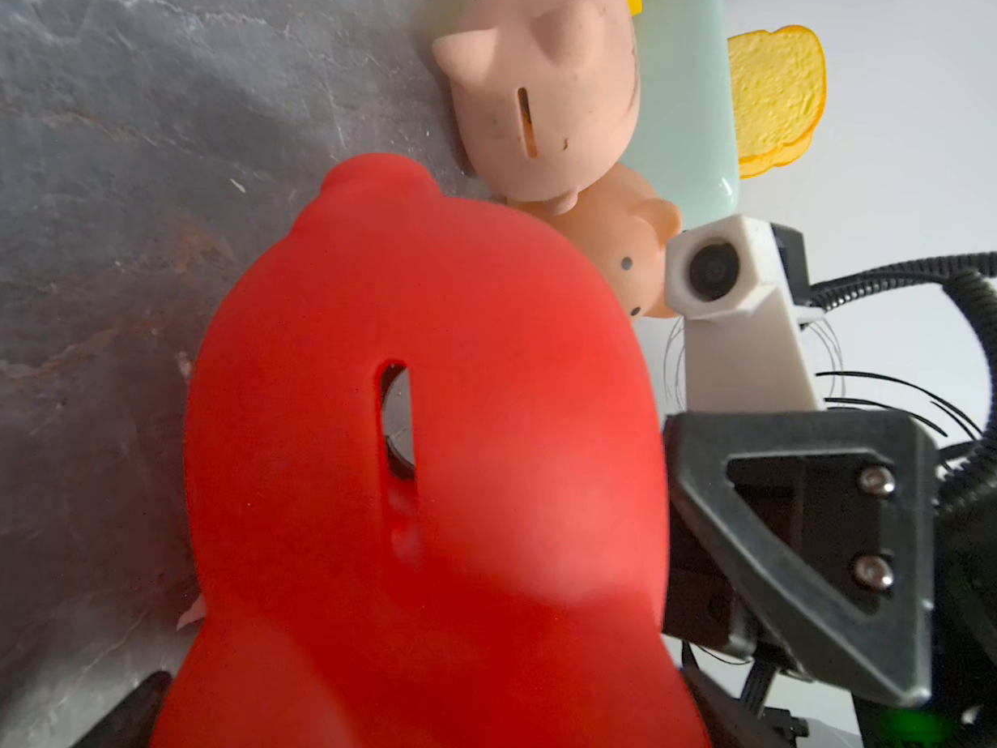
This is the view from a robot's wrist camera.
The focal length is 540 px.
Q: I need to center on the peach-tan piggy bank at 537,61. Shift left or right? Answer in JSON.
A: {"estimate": "right"}
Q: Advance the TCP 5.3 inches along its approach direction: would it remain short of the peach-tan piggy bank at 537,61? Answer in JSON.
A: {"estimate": true}
